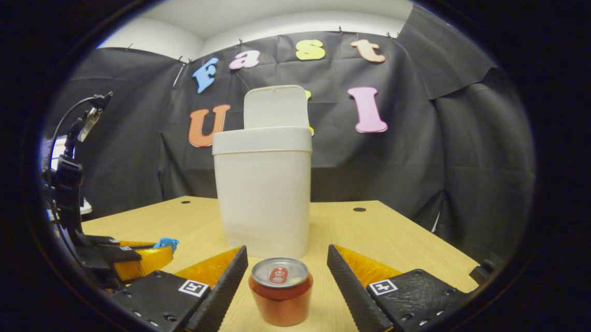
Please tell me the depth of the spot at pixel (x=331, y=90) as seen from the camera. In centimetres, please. Roughly 81.0cm from the viewpoint.
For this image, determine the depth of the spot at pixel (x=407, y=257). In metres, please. 0.242m, roughly.
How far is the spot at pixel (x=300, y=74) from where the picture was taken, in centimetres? Close to 85.3cm.
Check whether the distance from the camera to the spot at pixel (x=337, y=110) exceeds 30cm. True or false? True
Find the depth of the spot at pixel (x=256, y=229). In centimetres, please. Looks like 29.8cm.
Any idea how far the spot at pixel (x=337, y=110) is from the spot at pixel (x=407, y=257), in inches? I'd say 30.6in.
